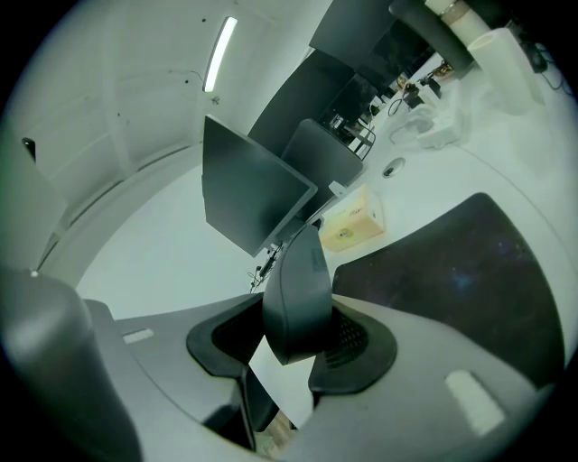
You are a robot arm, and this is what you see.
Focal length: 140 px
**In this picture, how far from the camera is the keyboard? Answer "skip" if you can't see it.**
skip

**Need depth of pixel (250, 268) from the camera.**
1602 millimetres

